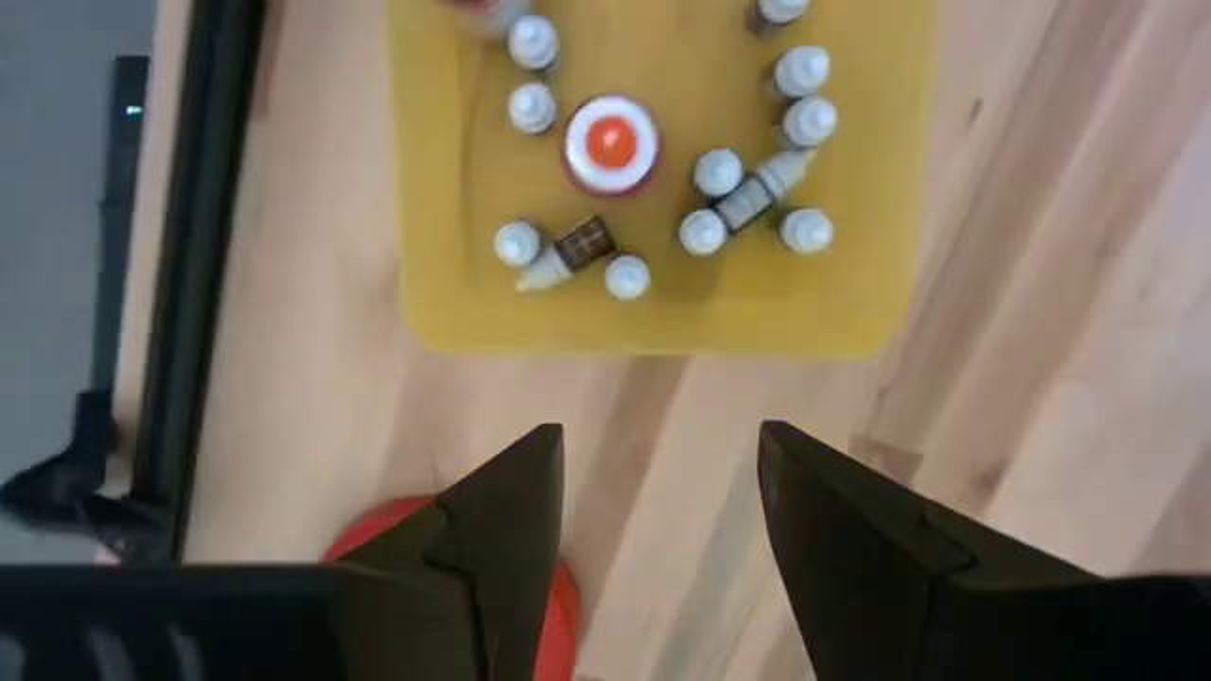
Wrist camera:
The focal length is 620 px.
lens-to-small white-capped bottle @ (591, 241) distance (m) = 0.261
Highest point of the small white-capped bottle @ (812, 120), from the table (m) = 0.046
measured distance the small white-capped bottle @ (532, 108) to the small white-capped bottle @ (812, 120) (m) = 0.104
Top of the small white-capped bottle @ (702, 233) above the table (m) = 0.043
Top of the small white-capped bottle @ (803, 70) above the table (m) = 0.044
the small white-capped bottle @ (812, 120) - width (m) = 0.019
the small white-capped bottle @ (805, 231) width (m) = 0.018
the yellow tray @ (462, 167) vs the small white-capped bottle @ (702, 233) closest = small white-capped bottle
